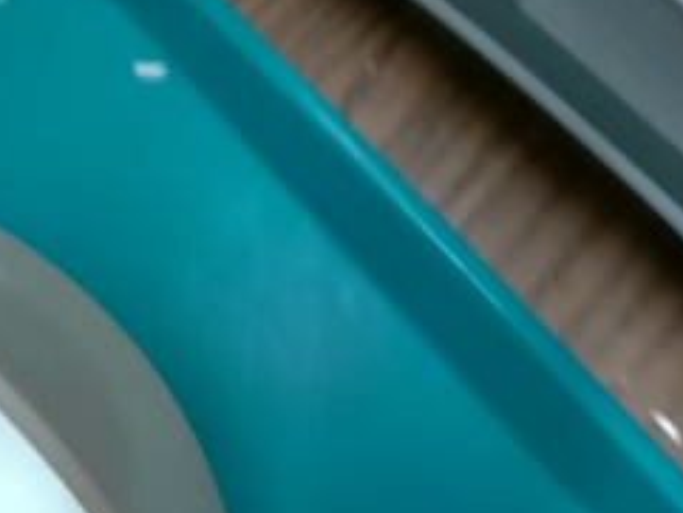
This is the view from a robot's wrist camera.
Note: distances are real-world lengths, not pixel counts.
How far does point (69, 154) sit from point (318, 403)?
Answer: Point (318, 403) and point (69, 154) are 7.7 cm apart.
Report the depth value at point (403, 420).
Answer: The distance from the camera to point (403, 420) comes out to 18.3 cm.
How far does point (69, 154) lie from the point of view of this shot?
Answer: In this image, the depth of point (69, 154) is roughly 19.8 cm.
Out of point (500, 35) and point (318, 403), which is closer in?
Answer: Looking at point (500, 35) and point (318, 403), the camera sits closer to point (500, 35).
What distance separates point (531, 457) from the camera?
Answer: Seen from the camera, point (531, 457) lies at a depth of 18.0 cm.
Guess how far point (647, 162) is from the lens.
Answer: The estimated depth of point (647, 162) from the camera is 14.8 cm.
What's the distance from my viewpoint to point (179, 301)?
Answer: Measured from the camera, point (179, 301) is 19.0 cm away.
